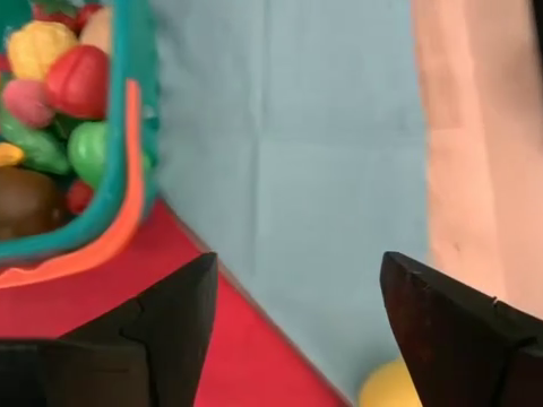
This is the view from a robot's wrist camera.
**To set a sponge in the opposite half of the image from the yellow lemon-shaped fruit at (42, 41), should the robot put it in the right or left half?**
right

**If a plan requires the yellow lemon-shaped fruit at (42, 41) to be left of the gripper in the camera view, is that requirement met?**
yes

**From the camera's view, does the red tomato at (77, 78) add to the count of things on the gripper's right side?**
no

